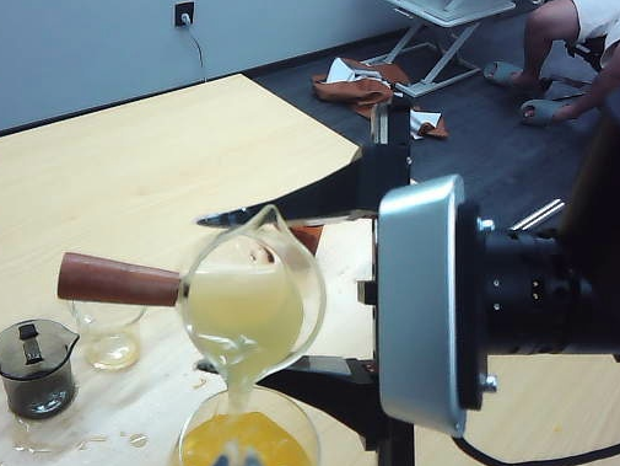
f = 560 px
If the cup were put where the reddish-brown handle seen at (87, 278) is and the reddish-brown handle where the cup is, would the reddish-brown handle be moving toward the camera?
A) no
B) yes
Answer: A) no
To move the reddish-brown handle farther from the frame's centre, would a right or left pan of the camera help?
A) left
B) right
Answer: B) right
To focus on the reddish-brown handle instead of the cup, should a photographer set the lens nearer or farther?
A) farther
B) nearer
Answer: B) nearer
